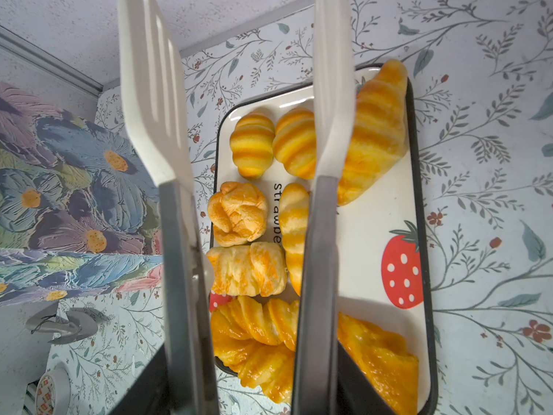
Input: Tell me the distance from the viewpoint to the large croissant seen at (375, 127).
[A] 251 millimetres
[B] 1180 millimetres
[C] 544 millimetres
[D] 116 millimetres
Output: [A] 251 millimetres
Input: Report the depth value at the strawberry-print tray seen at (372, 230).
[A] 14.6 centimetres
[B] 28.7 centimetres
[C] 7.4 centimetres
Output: [B] 28.7 centimetres
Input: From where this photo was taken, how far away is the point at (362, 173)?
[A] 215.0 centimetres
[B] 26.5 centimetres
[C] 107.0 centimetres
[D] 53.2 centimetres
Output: [B] 26.5 centimetres
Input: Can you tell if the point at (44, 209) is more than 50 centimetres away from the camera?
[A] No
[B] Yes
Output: [A] No
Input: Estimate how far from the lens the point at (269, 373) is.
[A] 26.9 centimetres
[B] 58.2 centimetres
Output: [A] 26.9 centimetres
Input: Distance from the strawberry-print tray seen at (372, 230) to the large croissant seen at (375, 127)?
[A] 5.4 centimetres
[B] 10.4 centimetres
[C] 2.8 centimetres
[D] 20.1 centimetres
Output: [B] 10.4 centimetres
